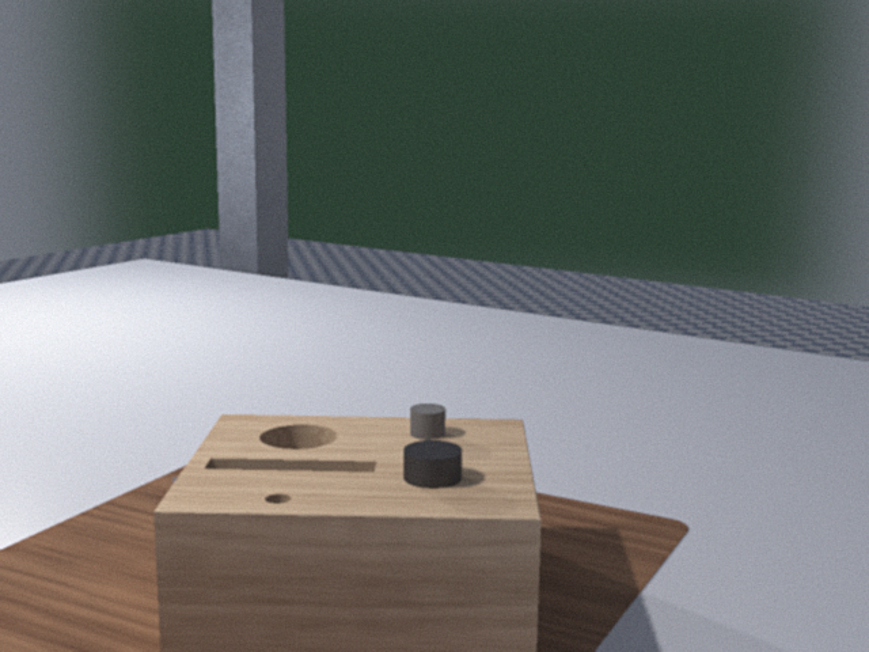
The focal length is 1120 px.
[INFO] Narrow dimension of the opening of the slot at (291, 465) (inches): 0.5
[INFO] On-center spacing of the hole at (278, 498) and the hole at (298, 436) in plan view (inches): 2.9
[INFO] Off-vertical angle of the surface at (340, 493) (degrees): 90
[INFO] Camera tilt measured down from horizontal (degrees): 13
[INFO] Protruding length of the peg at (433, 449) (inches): 0.5
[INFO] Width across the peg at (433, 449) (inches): 0.9
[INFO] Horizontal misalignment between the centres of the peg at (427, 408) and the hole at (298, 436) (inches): 2.3
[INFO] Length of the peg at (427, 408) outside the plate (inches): 0.5
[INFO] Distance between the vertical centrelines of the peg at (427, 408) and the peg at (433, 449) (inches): 2.2
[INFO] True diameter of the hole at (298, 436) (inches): 1.4
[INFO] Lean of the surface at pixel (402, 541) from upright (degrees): 0
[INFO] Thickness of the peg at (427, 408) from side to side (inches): 0.6
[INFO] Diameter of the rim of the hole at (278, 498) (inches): 0.4
